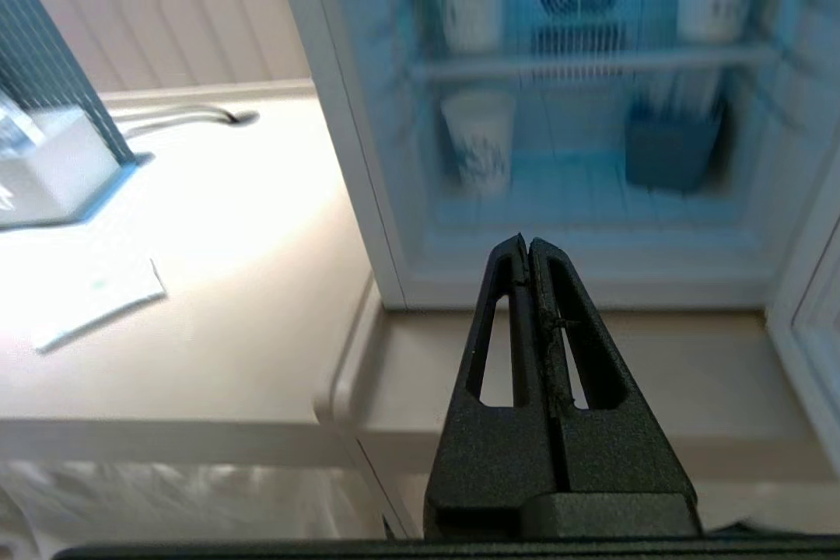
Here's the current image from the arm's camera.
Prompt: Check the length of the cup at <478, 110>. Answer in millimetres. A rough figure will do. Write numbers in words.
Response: ninety-nine millimetres

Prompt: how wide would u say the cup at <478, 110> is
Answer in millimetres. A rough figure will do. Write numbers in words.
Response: fifty-nine millimetres

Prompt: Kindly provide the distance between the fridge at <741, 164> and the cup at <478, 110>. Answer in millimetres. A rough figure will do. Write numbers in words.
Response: two hundred forty-eight millimetres

